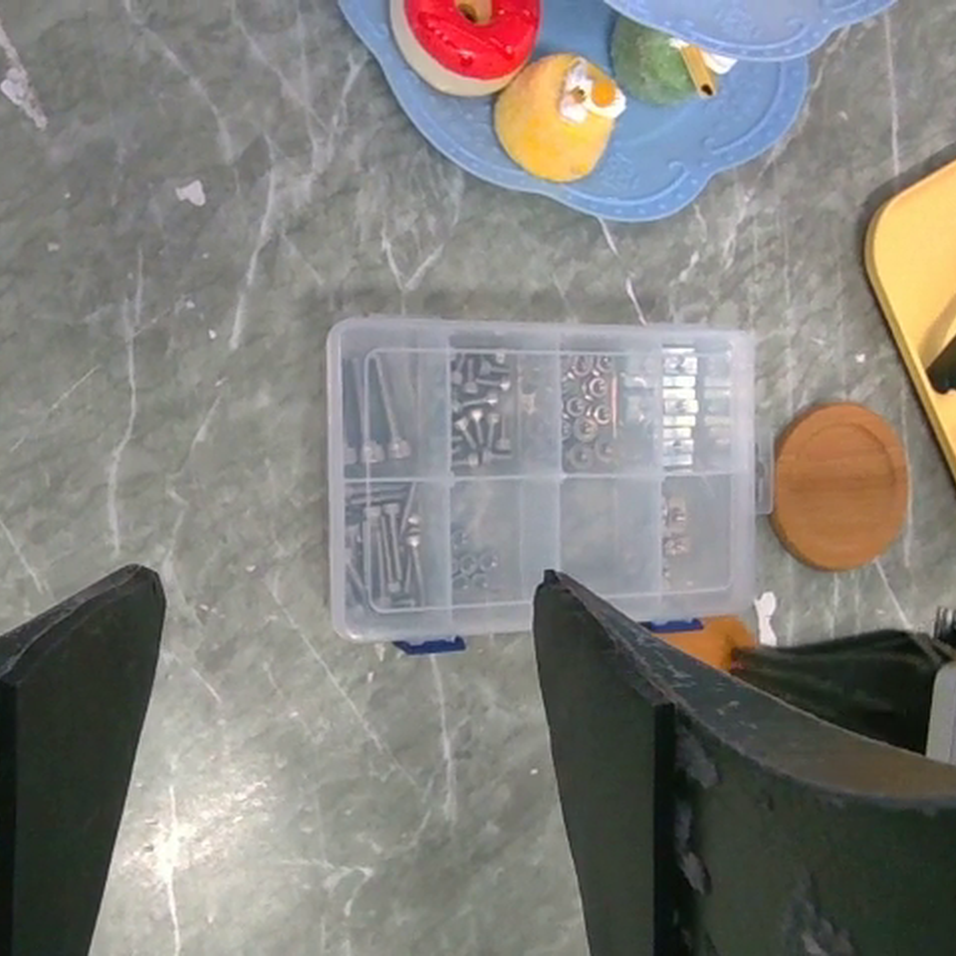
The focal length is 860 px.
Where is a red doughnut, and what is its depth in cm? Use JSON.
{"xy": [465, 38], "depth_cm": 37.1}
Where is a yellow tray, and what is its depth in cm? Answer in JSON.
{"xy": [947, 220], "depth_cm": 47.9}
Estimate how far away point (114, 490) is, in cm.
37.0
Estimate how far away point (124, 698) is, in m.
0.128
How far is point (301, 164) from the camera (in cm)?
38.7
